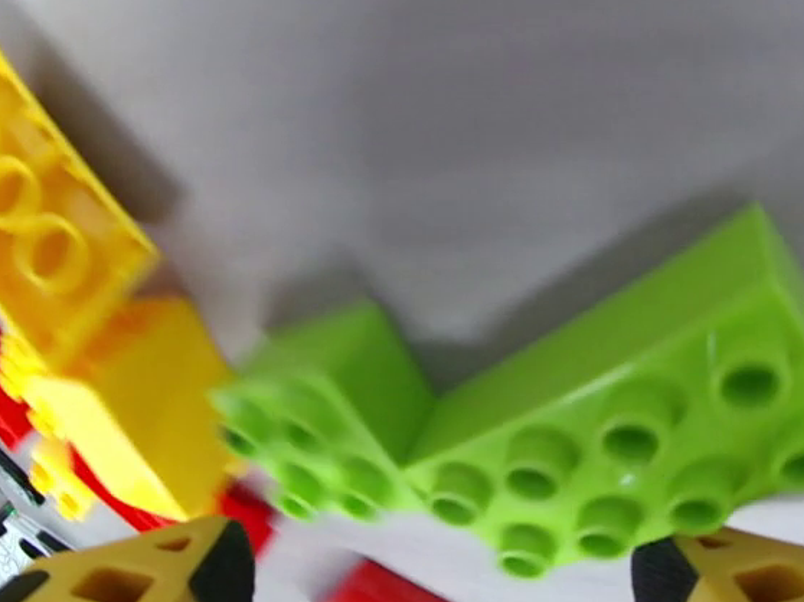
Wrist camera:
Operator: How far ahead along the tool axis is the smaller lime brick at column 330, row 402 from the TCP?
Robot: 0.008 m
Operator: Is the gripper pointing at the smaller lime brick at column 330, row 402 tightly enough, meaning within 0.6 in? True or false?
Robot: false
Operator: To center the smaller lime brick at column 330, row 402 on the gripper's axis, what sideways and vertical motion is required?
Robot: 0.020 m to the left / 0.027 m up
